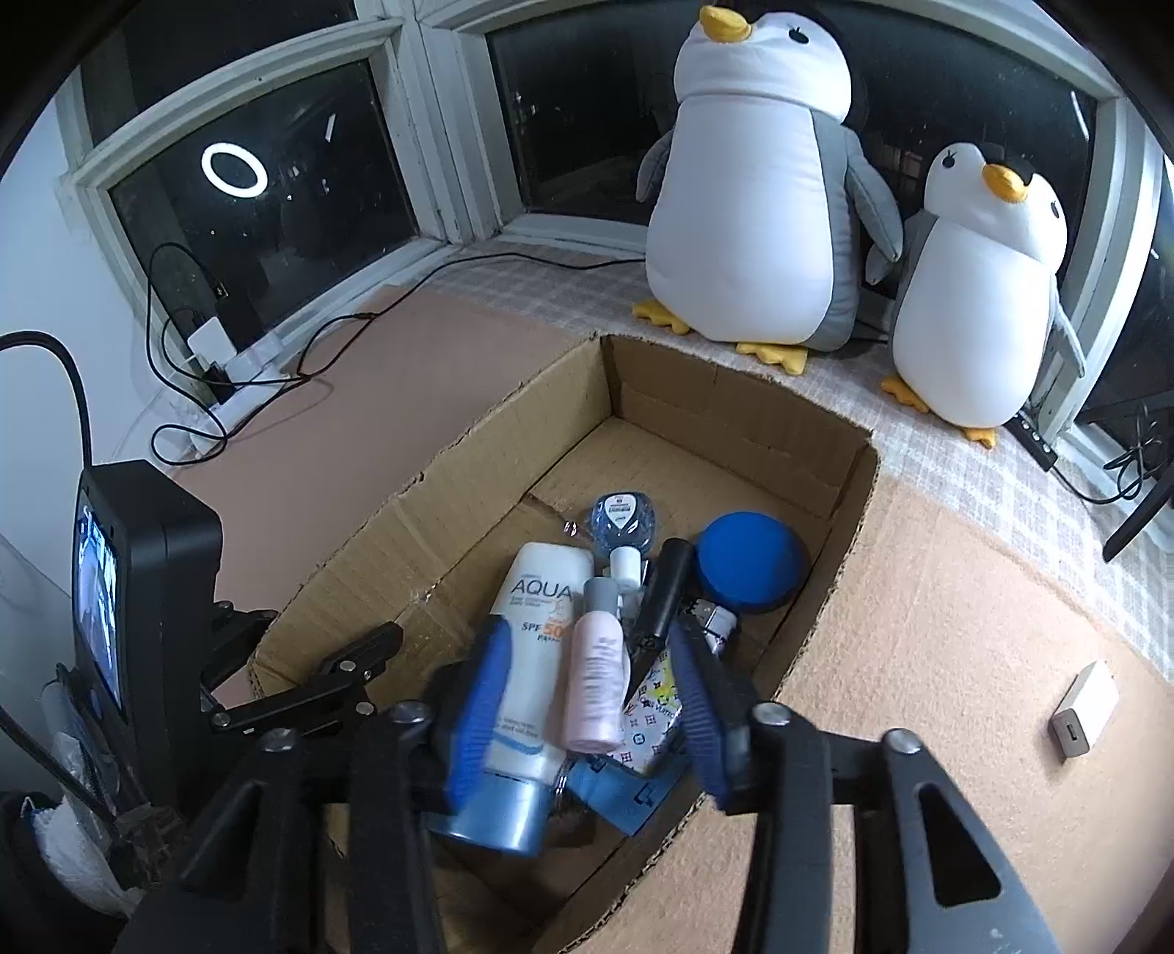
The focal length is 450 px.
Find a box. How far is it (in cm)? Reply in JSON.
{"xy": [662, 422], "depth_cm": 26.9}
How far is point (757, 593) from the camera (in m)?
0.189
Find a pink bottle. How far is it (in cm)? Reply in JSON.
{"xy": [596, 680], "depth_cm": 15.8}
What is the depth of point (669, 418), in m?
0.264
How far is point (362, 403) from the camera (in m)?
0.353
